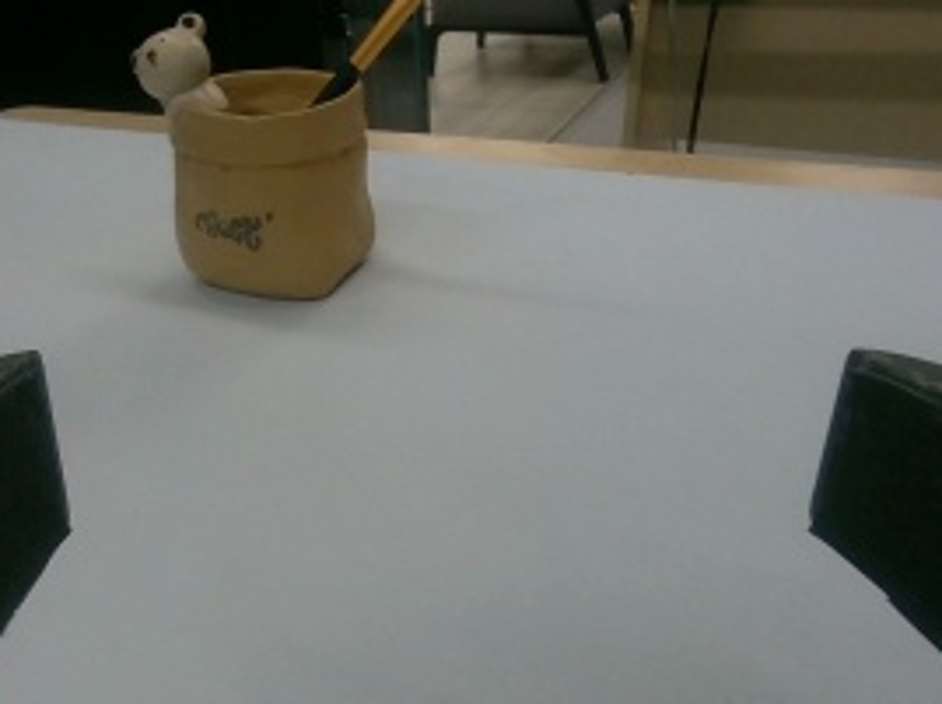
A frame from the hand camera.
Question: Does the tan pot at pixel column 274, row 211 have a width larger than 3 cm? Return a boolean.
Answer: True

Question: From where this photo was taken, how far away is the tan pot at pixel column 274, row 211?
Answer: Its depth is about 29.3 cm.

